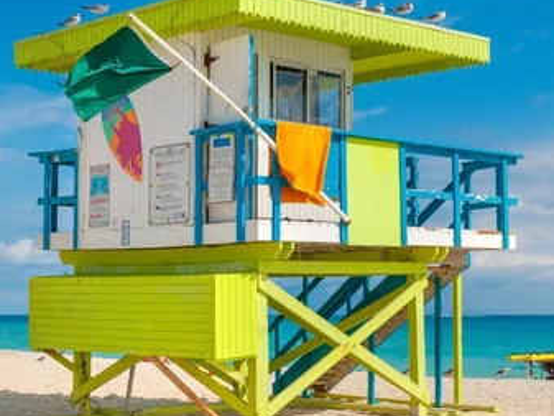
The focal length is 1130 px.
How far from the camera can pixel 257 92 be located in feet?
47.4

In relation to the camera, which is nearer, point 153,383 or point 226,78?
point 226,78

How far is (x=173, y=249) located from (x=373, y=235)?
2666mm

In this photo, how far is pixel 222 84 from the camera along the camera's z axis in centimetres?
1435

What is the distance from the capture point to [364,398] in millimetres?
18162

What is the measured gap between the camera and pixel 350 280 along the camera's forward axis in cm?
1687

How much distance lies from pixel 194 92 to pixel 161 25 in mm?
1015

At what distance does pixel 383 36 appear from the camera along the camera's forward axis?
15.1m

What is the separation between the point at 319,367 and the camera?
14.3 metres

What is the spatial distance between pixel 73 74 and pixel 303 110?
3034mm

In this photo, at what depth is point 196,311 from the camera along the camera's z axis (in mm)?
13088

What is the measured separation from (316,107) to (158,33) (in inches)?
91.1

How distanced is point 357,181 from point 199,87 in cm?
234

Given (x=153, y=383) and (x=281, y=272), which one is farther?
(x=153, y=383)

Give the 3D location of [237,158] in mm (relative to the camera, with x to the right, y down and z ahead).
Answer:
(-468, -588, 13435)

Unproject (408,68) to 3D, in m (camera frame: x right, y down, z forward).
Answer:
(2.03, -2.16, 17.28)

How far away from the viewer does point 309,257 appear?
15.2 metres

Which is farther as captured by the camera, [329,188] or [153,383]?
[153,383]

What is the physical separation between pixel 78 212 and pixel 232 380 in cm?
331

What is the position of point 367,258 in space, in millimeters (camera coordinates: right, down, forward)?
(1277, 720, 15883)

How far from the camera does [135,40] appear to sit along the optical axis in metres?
14.2
